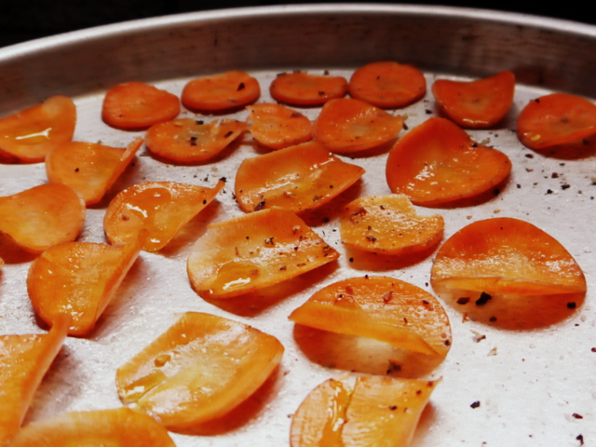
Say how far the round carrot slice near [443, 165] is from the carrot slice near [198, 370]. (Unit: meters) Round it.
0.11 m.
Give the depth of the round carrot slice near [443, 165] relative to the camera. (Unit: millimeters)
290 mm.
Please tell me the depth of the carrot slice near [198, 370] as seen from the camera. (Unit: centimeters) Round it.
23 cm.
